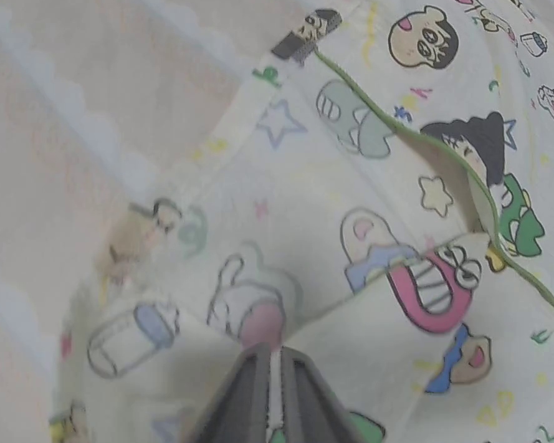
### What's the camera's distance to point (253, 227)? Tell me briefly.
Measured from the camera, point (253, 227) is 135 millimetres away.

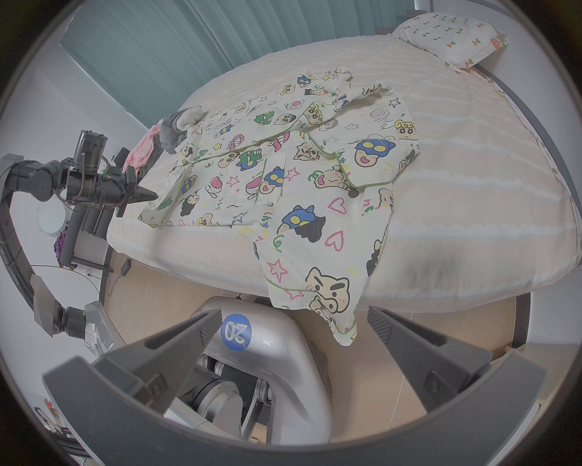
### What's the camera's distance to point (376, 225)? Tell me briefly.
Measured from the camera, point (376, 225) is 156 millimetres away.

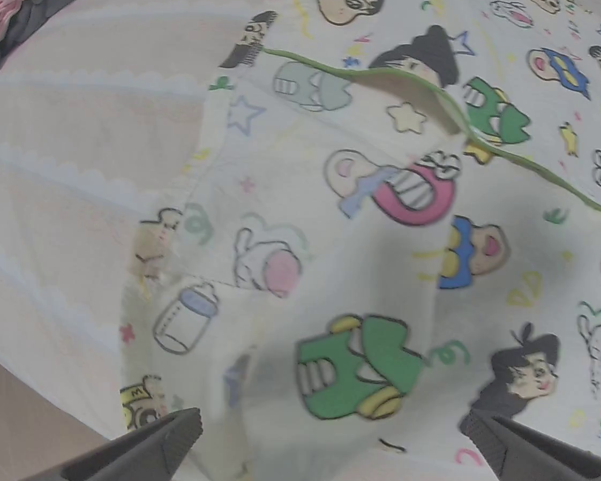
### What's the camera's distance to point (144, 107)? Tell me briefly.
Measured from the camera, point (144, 107) is 166 millimetres away.

